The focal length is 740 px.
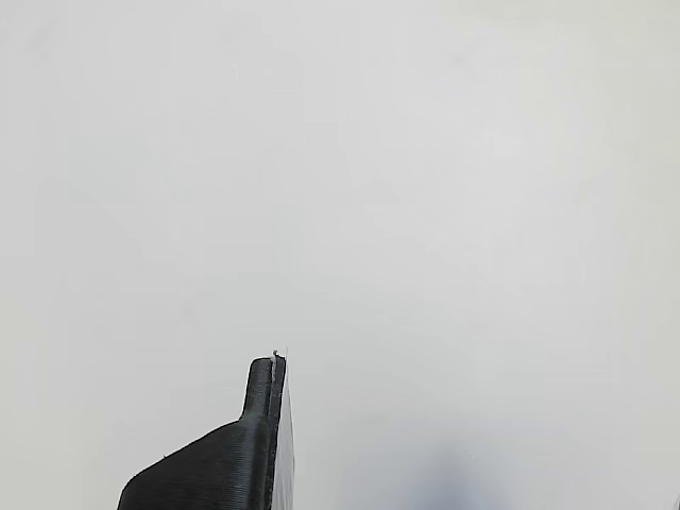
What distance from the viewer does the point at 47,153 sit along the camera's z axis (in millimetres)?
281

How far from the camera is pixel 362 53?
296 millimetres

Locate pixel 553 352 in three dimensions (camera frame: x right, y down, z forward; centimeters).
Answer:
(7.3, 3.6, 26.6)

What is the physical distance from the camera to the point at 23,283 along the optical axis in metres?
0.267

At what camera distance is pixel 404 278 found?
10.70 inches

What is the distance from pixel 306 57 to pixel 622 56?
0.464 feet

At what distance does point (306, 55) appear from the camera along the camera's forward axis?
295 mm

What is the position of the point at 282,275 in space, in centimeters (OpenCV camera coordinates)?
(-2.9, 0.7, 27.1)

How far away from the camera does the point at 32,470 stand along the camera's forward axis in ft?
0.813

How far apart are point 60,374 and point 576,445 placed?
19.9cm

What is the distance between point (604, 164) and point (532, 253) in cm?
5.2

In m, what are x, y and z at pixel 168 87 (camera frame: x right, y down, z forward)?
(-0.080, -0.071, 0.290)

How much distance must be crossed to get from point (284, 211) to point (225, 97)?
56mm

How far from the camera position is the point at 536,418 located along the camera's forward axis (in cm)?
26.0

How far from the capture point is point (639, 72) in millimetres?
299

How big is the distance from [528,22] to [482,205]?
3.62 inches

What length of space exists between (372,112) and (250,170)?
0.054 m

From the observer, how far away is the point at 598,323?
0.270 meters
